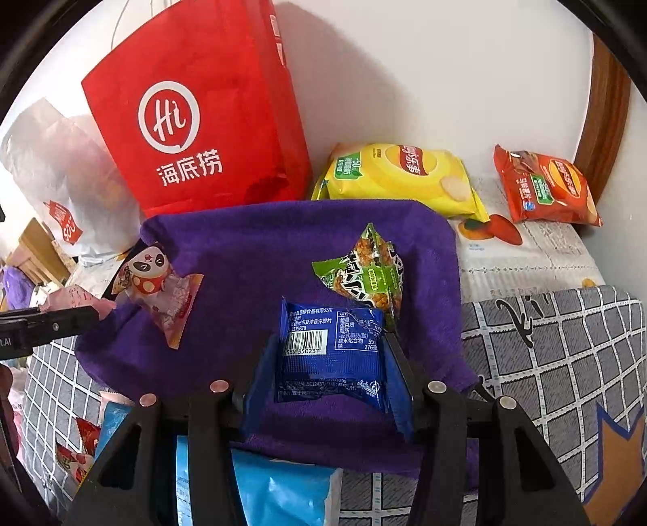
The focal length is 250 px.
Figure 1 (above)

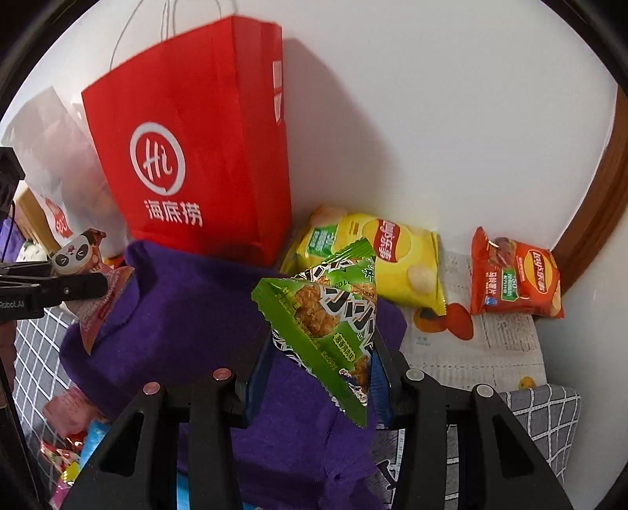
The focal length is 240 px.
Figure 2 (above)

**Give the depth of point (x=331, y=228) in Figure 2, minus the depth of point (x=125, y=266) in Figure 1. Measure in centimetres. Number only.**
11.5

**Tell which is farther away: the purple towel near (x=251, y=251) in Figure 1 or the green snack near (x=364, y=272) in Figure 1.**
purple towel

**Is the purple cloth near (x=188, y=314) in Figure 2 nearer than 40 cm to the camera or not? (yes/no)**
yes

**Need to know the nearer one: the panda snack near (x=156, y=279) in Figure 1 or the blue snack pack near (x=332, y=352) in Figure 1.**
blue snack pack

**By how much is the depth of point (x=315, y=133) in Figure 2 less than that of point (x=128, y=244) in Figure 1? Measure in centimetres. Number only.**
4.4

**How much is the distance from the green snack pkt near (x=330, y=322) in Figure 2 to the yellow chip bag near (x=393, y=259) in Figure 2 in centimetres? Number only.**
18.6

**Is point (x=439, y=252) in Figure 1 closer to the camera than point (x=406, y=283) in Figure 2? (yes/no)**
yes

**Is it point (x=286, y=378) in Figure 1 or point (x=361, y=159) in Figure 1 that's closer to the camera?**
point (x=286, y=378) in Figure 1

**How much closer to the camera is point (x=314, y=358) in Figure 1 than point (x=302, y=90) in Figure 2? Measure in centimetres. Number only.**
10.9

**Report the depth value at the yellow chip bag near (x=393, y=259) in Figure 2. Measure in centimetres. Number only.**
25.9

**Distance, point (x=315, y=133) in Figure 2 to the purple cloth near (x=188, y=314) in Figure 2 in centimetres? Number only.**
25.3

